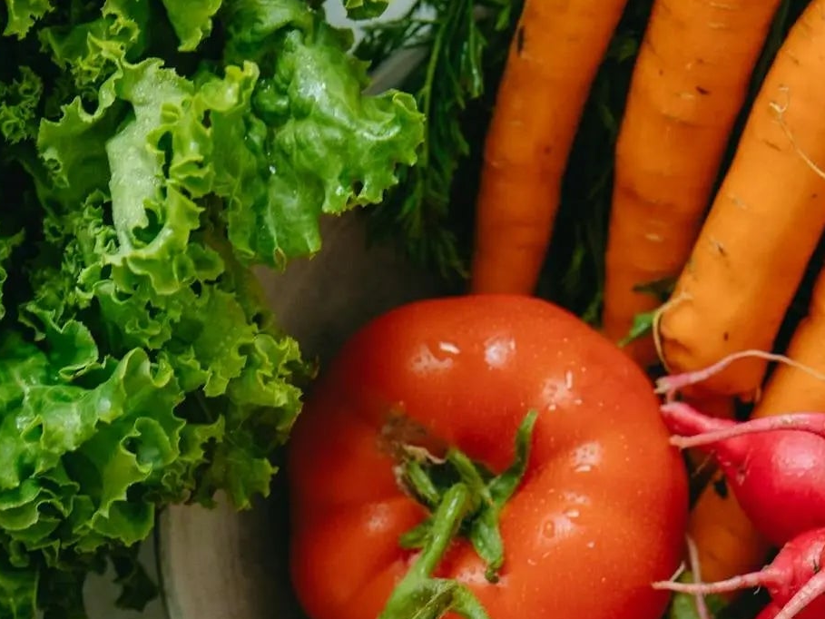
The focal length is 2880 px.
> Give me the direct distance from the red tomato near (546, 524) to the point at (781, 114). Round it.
~5 inches
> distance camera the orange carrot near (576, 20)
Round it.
~28 inches
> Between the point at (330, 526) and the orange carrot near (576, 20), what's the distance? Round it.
~6 inches
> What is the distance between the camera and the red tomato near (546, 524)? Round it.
~28 inches
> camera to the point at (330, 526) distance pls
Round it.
~29 inches
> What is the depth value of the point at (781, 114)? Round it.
~27 inches
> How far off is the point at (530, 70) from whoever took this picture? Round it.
~28 inches
